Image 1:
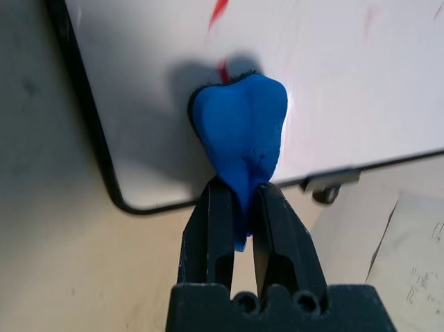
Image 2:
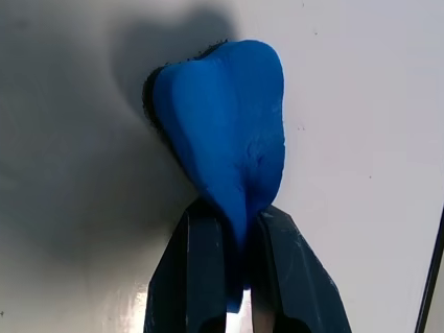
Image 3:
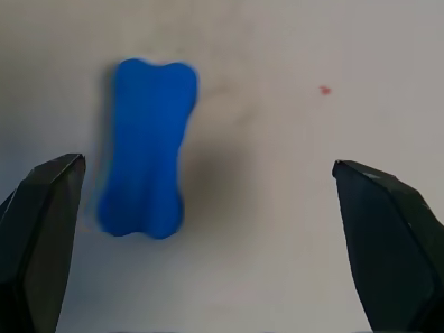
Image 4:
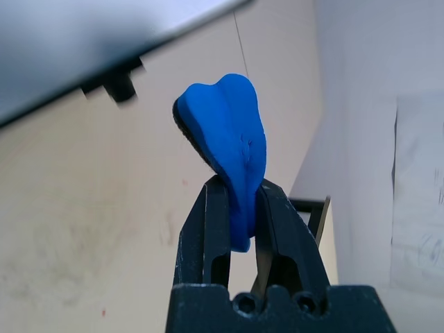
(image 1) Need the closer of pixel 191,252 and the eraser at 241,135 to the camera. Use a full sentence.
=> Between pixel 191,252 and the eraser at 241,135, the one closer to the camera is pixel 191,252.
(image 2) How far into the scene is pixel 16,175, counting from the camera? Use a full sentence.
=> The depth of pixel 16,175 is 108 millimetres.
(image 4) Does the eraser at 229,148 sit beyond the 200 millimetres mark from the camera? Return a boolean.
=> false
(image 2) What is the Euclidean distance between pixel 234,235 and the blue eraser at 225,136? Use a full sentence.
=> The Euclidean distance from pixel 234,235 to the blue eraser at 225,136 measures 26 millimetres.
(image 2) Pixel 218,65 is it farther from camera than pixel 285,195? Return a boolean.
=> false
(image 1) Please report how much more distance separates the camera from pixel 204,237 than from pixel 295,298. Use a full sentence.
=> The distance from the camera to pixel 204,237 exceeds that to pixel 295,298 by 20 millimetres.
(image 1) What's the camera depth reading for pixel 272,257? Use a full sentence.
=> Relative to the camera, pixel 272,257 sits at a depth of 80 millimetres.
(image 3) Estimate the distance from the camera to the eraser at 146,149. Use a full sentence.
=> The eraser at 146,149 has a depth from the camera of 162 millimetres.
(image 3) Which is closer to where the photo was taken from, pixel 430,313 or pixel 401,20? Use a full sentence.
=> Between pixel 401,20 and pixel 430,313, the nearer to the camera turns out to be pixel 430,313.
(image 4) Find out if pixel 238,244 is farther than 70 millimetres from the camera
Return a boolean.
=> true
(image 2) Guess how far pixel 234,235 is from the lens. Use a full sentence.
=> Seen from the camera, pixel 234,235 lies at a depth of 110 millimetres.
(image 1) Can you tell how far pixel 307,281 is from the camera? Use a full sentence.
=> The depth of pixel 307,281 is 71 millimetres.
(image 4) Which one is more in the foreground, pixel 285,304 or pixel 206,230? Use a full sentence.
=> Weighing pixel 285,304 against pixel 206,230 for camera distance, the nearer is pixel 285,304.
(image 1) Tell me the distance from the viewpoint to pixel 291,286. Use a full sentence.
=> Looking through the camera, pixel 291,286 is about 74 millimetres away.
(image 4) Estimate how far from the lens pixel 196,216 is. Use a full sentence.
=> The photo places pixel 196,216 at a depth of 94 millimetres.
